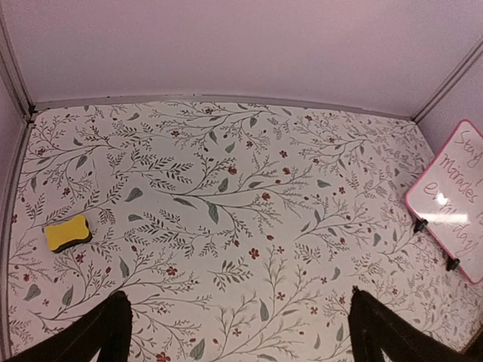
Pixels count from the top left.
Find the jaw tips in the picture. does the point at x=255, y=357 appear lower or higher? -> Lower.
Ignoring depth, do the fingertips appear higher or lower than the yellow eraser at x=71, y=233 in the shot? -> Lower.
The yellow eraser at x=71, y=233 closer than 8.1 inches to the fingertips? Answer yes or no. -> No.
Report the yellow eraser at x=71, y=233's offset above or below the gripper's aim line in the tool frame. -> 4.6 inches down.
